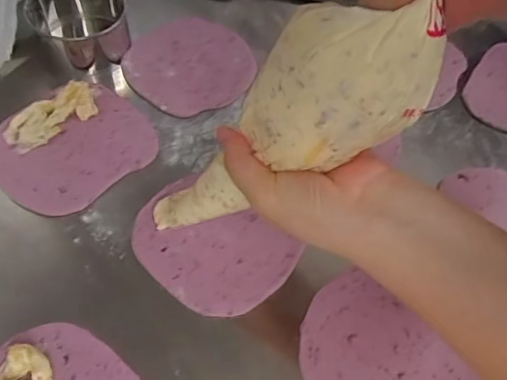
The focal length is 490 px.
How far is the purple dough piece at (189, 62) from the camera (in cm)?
52.4
